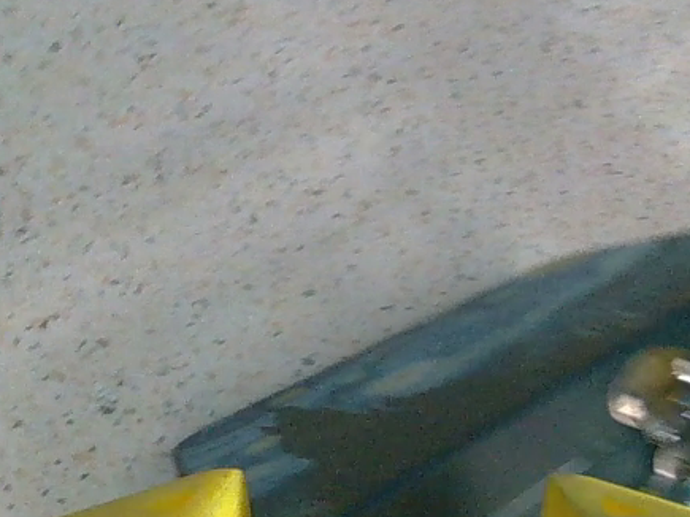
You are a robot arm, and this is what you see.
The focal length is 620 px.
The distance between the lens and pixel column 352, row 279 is 25 centimetres.
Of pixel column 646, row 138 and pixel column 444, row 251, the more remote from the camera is pixel column 646, row 138.
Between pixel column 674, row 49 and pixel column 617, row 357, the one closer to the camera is pixel column 617, row 357.
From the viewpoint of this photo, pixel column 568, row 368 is 12 centimetres away.
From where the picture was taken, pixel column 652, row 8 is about 34 centimetres away.
